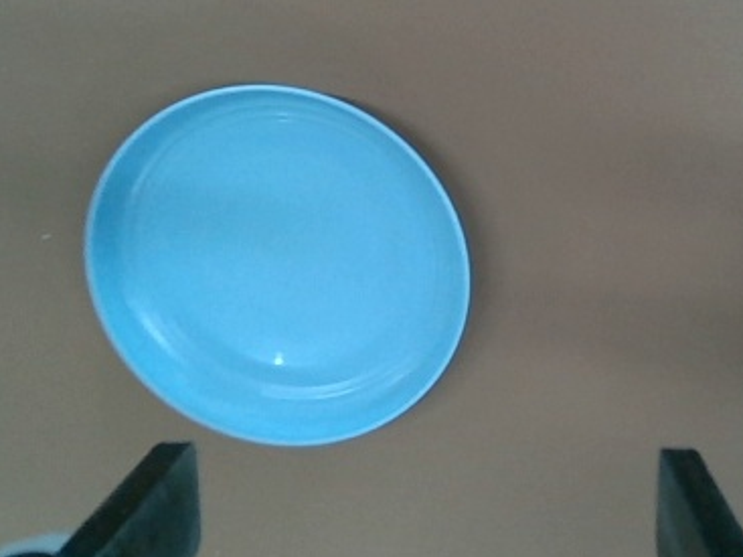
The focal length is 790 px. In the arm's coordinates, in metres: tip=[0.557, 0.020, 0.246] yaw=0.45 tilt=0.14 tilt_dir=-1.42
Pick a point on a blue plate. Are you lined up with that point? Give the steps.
Blue plate: at (276, 254)
Going straight down, the gripper lands at: (481, 175)
Offset right in the image ≈ -0.110 m
Offset up in the image ≈ -0.041 m
Image right, in the arm's axes = (cos(yaw), sin(yaw)) = (cos(0.45), sin(0.45)) = (0.900, 0.435)
Image up, in the arm's axes = (-sin(yaw), cos(yaw)) = (-0.435, 0.900)
Move = offset right * image right + offset up * image up = -0.110 * (0.900, 0.435) + (-0.041) * (-0.435, 0.900) = (-0.081, -0.085) m
Target = tip + move = (0.557, 0.020) + (-0.081, -0.085) = (0.476, -0.065) m
Length of the move = sqrt((-0.081)^2 + (-0.085)^2) = 0.117 m
Lined up (within 0.02 m)? 0.117 >= 0.02, so no
